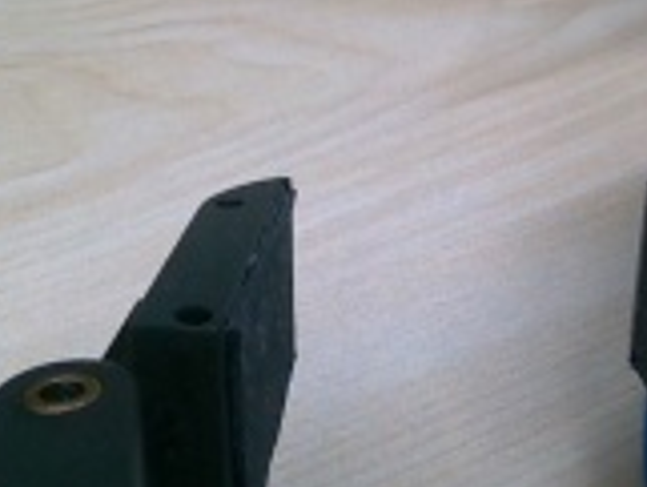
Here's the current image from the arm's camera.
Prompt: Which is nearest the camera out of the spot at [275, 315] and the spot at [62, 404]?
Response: The spot at [62, 404]

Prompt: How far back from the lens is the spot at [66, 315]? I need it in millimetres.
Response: Around 158 mm

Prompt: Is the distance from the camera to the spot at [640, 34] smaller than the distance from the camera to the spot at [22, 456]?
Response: No

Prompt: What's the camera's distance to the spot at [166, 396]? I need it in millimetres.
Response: Around 80 mm

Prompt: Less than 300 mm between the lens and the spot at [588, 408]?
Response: Yes

